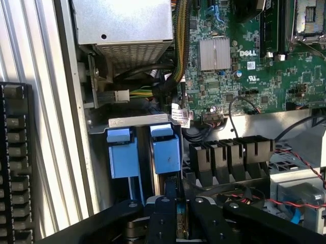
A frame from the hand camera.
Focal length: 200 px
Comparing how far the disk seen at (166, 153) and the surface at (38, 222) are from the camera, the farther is the surface at (38, 222).
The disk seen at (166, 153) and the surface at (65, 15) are 12 cm apart.
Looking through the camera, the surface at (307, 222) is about 20 cm away.
